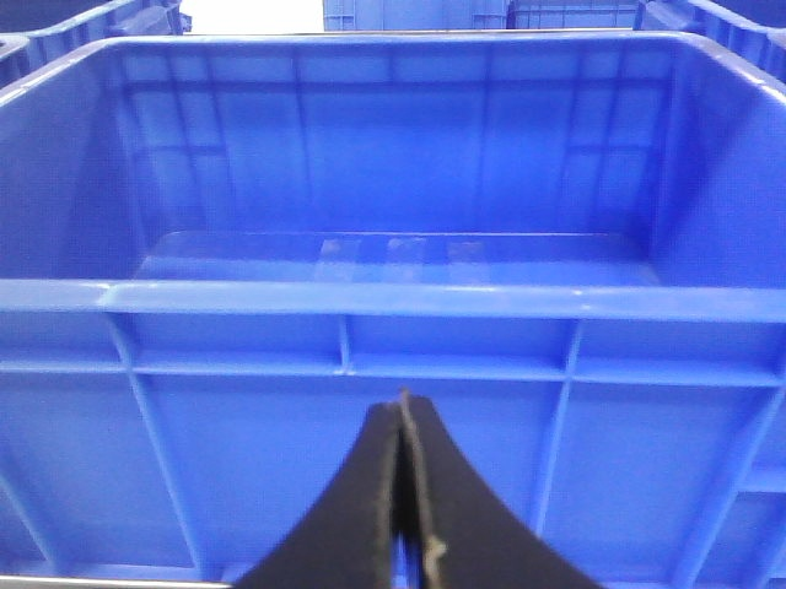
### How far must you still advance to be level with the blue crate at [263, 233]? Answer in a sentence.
Moving straight along its axis, the tool tip reaches the level of the blue crate at [263, 233] after 15.9 inches.

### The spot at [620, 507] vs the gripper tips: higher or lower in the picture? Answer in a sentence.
The spot at [620, 507] is lower in the picture.

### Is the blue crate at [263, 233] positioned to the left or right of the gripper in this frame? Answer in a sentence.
Relative to the end effector, the blue crate at [263, 233] falls on the left.

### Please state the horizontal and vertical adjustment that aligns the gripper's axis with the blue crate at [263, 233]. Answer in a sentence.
The alignment correction needed for the blue crate at [263, 233] in the gripper frame is 4.5 inches left and 2.9 inches down.

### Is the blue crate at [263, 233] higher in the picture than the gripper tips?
Yes.

